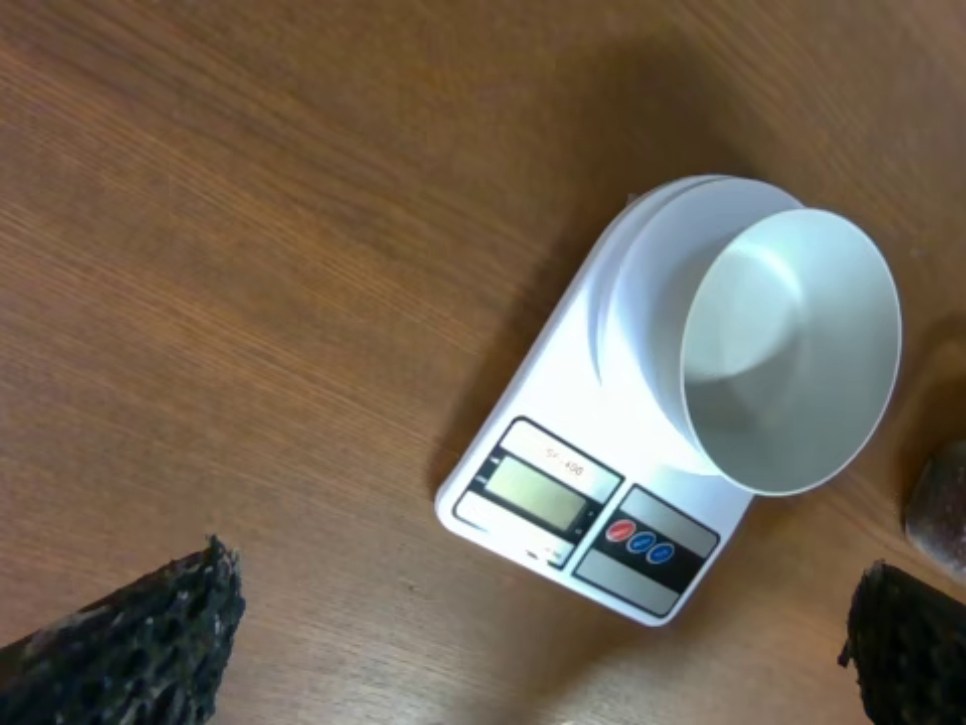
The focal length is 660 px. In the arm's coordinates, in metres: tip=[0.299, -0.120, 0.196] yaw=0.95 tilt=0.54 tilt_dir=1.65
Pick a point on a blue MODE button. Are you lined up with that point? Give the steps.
Blue MODE button: at (638, 544)
Where the gripper would land: (353, 388)
Gap right in the picture ≈ 0.135 m
Gap up in the picture ≈ -0.085 m
Picture right, in the arm's axes = (cos(yaw), sin(yaw)) = (cos(0.95), sin(0.95)) = (0.582, 0.813)
Picture up, in the arm's axes = (-sin(yaw), cos(yaw)) = (-0.813, 0.582)
Move = gap right * picture right + gap up * picture up = 0.135 * (0.582, 0.813) + (-0.085) * (-0.813, 0.582) = (0.148, 0.060) m
Goal = tip + move = (0.299, -0.120) + (0.148, 0.060) = (0.447, -0.060) m
Distance to move = sqrt(0.148^2 + 0.060^2) = 0.160 m
Lined up (within 0.02 m)? 0.160 >= 0.02, so no
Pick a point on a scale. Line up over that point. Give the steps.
Scale: at (584, 492)
Where the gripper would land: (353, 388)
Gap right in the picture ≈ 0.102 m
Gap up in the picture ≈ -0.054 m
Picture right, in the arm's axes = (cos(yaw), sin(yaw)) = (cos(0.95), sin(0.95)) = (0.582, 0.813)
Picture up, in the arm's axes = (-sin(yaw), cos(yaw)) = (-0.813, 0.582)
Move = gap right * picture right + gap up * picture up = 0.102 * (0.582, 0.813) + (-0.054) * (-0.813, 0.582) = (0.103, 0.051) m
Goal = tip + move = (0.299, -0.120) + (0.103, 0.051) = (0.402, -0.069) m
Distance to move = sqrt(0.103^2 + 0.051^2) = 0.115 m
Lined up already (within 0.02 m)? 0.115 >= 0.02, so no
